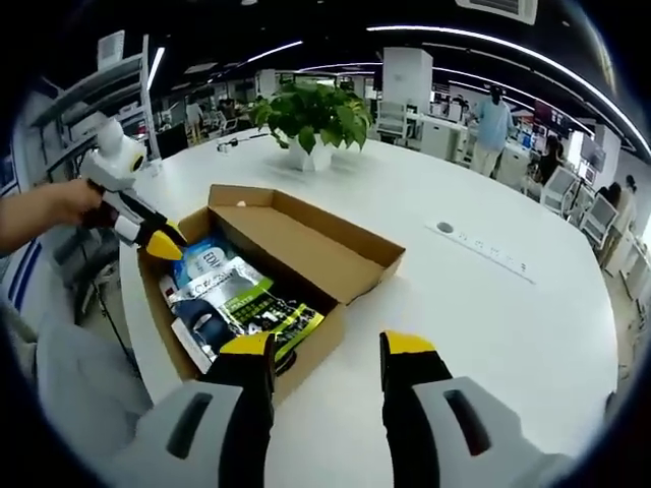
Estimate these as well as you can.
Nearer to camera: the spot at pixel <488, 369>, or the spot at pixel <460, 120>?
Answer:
the spot at pixel <488, 369>
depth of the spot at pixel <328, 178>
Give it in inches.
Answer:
24.6 in
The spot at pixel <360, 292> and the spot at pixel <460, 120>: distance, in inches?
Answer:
216.8 in
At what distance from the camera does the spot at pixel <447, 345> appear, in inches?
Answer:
8.8 in
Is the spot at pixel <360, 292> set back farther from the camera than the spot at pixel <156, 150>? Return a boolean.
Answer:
false
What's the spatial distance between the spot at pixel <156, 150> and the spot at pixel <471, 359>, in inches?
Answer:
91.7 in
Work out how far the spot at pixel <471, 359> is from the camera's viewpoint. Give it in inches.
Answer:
7.9 in
